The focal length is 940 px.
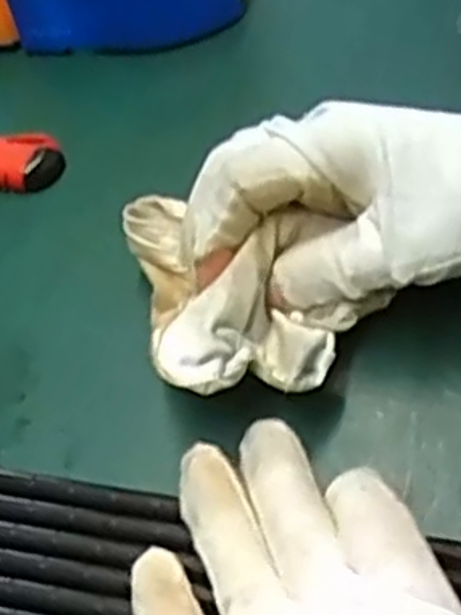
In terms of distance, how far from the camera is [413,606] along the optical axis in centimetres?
22.9

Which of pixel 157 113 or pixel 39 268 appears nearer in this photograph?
pixel 39 268

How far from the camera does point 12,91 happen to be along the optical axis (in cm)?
43.2

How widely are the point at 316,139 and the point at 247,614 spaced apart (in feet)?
0.46

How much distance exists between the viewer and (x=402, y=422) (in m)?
0.30

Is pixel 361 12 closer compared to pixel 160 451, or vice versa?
pixel 160 451

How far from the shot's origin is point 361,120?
0.29 meters

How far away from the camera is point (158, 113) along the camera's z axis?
0.42 metres

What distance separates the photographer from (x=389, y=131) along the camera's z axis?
0.28 m

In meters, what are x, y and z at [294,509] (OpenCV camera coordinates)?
(0.018, 0.056, 0.265)

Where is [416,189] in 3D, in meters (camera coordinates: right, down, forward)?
(0.056, -0.036, 0.279)

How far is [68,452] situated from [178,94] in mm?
181

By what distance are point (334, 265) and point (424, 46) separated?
172 millimetres

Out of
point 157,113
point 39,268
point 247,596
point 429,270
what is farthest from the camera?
point 157,113

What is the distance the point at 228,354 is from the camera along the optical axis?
28.7 cm

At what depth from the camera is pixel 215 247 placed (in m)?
0.30

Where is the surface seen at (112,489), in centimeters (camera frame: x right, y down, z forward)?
(-3.6, 5.6, 30.3)

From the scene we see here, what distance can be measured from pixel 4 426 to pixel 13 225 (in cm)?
9.1

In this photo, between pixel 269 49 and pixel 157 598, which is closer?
pixel 157 598

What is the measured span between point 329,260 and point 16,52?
0.747ft

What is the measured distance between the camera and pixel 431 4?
0.42 meters

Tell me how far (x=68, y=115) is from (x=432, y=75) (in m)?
0.16

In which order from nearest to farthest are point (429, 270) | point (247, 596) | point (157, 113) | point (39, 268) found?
point (247, 596)
point (429, 270)
point (39, 268)
point (157, 113)
